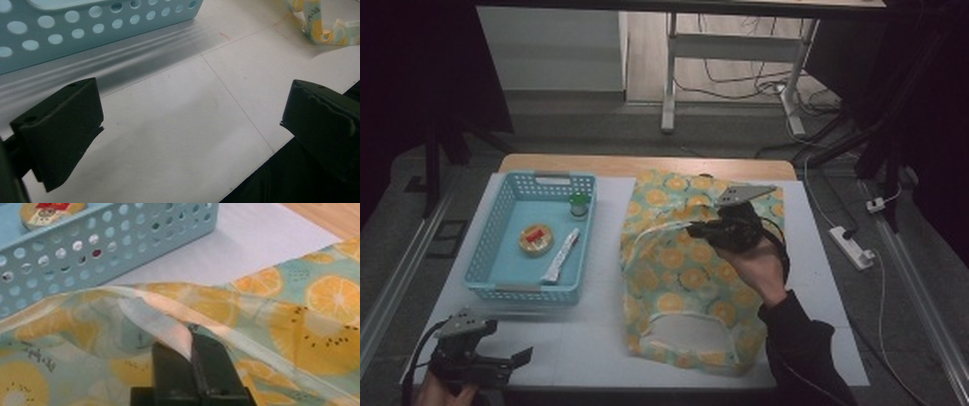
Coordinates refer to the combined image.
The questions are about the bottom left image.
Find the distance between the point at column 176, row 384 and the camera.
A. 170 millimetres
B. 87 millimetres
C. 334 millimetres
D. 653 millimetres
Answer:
B.
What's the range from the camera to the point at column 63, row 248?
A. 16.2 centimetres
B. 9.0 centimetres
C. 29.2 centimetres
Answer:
C.
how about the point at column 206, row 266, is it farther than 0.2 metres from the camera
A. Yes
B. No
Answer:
A.
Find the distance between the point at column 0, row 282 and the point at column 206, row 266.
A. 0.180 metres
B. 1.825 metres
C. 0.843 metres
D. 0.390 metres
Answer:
A.
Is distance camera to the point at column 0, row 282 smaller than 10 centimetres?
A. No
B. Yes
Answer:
A.
